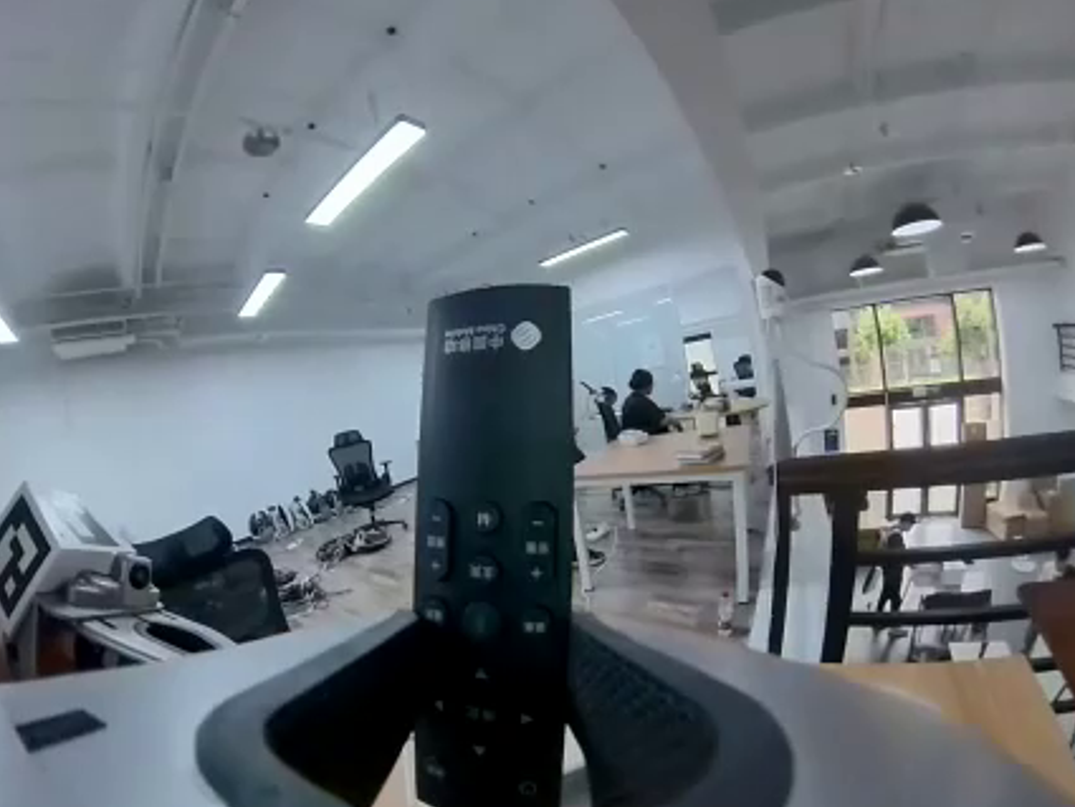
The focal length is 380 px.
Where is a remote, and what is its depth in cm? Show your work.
Position in the image: (499, 383)
Edges: (416, 554), (570, 557)
Size in pixels = sqrt((570 - 416)**2 + (557 - 554)**2) = 154 px
Physical size ~ 4.1 cm
Distance from the camera = focal length * physical size / size in pixels = 380 * 4.1 / 154 = 10.1 cm
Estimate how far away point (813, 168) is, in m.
3.225
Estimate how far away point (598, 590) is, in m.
2.199
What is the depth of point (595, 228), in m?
5.249
